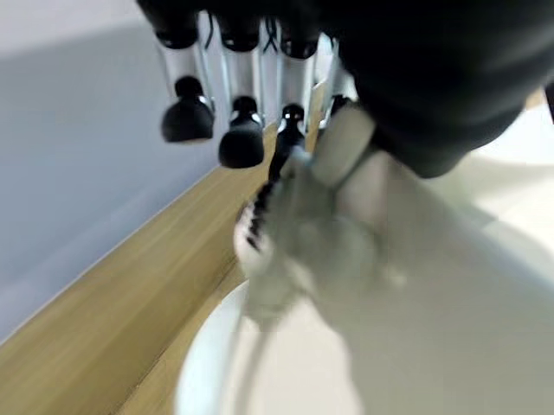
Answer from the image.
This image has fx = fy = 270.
### How much distance separates the camera from the spot at pixel <458, 111> (inches)?
2.4

### How much distance separates the camera from the spot at pixel <266, 258> (inches)?
5.1

### How much distance separates the camera from the spot at pixel <438, 154> (inches)?
3.1

### How much distance separates the camera from the spot at pixel <363, 352> (inches)?
5.8

### How much distance separates the camera from the spot at pixel <247, 131> (inches)?
4.9

### How much distance separates the camera from the spot at pixel <522, 88> (inches)?
2.3

### What's the range from the camera to the spot at pixel <286, 244> (inches)?
4.8

